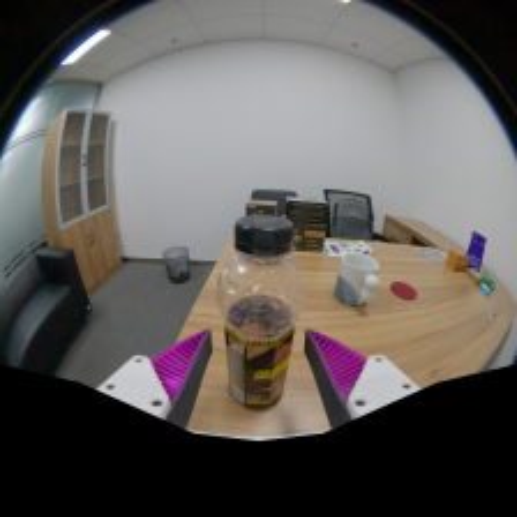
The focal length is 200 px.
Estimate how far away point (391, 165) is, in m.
1.607
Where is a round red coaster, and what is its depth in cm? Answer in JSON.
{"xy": [402, 289], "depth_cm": 45.3}
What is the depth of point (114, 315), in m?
1.288
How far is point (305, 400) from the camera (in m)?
0.213
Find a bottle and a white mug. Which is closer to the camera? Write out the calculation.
Bottle: at (261, 289), depth ≈ 12.9 cm
White mug: at (358, 282), depth ≈ 37.8 cm
Comparison: 12.9 < 37.8
Answer: bottle
